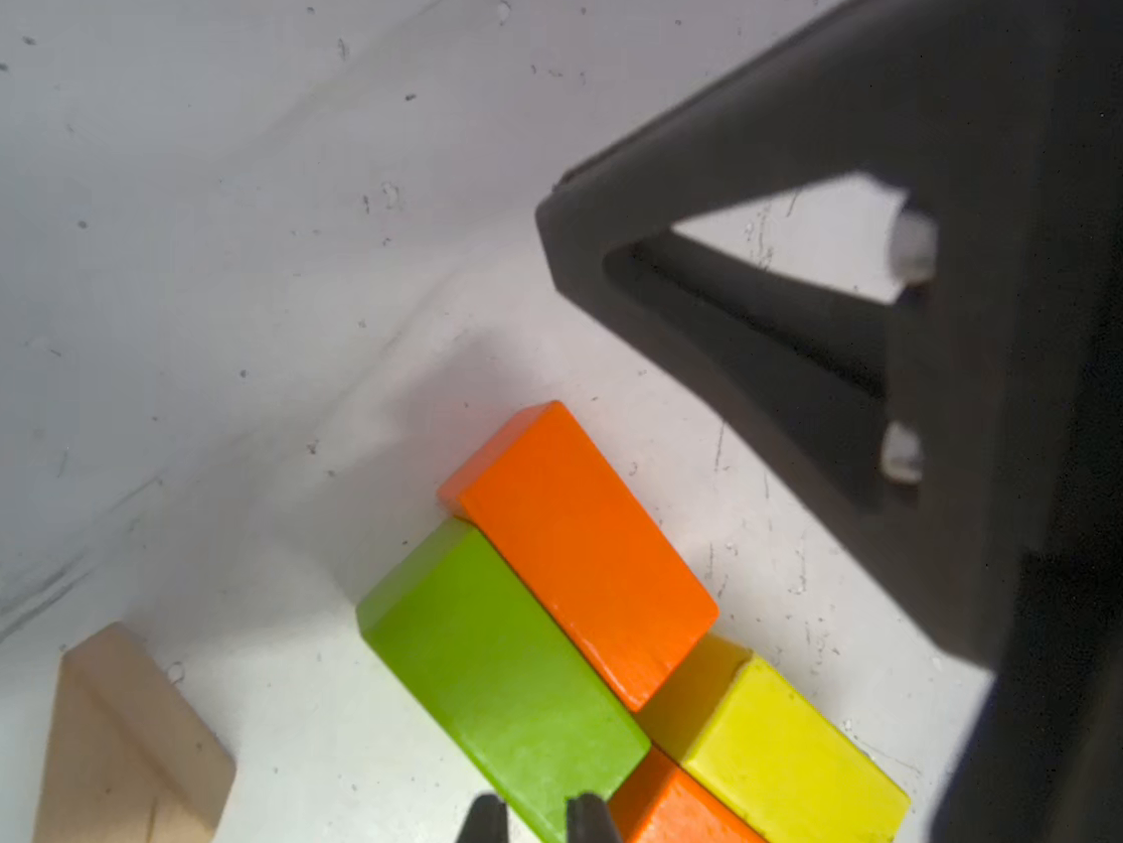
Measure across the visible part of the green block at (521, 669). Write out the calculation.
Real size ≈ 2.9 cm
Opposite edges: (449, 733), (563, 633)
Size in the image = √((563 - 449)² + (733 - 633)²) = 152 px
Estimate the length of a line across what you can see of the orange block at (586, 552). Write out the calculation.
Real size ≈ 2.9 cm
Opposite edges: (537, 597), (639, 504)
Size in the image = √((639 - 537)² + (597 - 504)²) = 138 px
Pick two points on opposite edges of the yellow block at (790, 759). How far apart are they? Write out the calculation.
Real size ≈ 2.9 cm
Opposite edges: (740, 817), (826, 719)
Size in the image = √((826 - 740)² + (817 - 719)²) = 130 px
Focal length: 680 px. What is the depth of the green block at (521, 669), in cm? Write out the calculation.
Depth = focal length × real size / size in the image = 680 × 2.9 / 152 = 13.0 cm
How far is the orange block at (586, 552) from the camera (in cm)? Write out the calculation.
Depth = focal length × real size / size in the image = 680 × 2.9 / 138 = 14.3 cm
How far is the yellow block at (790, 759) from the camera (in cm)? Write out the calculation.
Depth = focal length × real size / size in the image = 680 × 2.9 / 130 = 15.2 cm
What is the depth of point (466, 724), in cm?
13.5
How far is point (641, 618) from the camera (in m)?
0.147
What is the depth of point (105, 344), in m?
0.144
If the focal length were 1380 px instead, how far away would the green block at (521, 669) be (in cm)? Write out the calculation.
Depth = focal length × real size / size in the image = 1380 × 2.9 / 152 = 26.3 cm
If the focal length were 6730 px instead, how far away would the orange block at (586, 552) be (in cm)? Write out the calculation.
Depth = focal length × real size / size in the image = 6730 × 2.9 / 138 = 141.4 cm
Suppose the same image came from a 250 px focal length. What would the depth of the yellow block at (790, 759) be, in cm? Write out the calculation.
Depth = focal length × real size / size in the image = 250 × 2.9 / 130 = 5.6 cm
